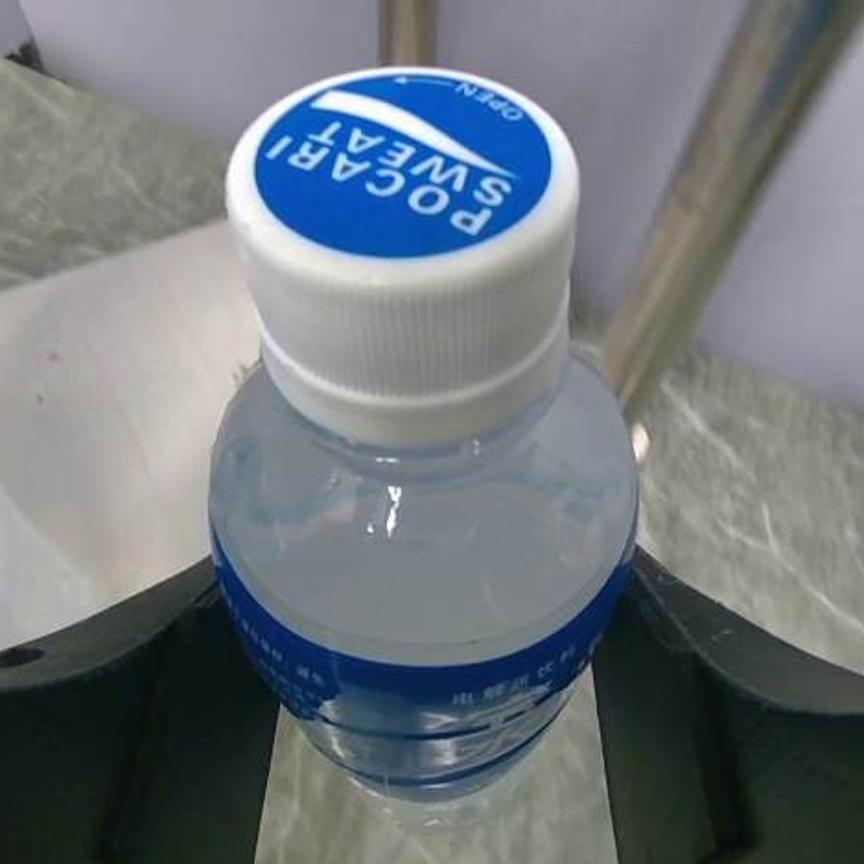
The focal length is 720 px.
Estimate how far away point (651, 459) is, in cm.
37.3
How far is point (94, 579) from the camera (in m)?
0.243
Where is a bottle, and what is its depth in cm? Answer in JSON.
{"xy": [424, 492], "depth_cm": 7.8}
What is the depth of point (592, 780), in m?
0.290
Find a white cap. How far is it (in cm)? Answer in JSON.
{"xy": [402, 198], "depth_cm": 5.6}
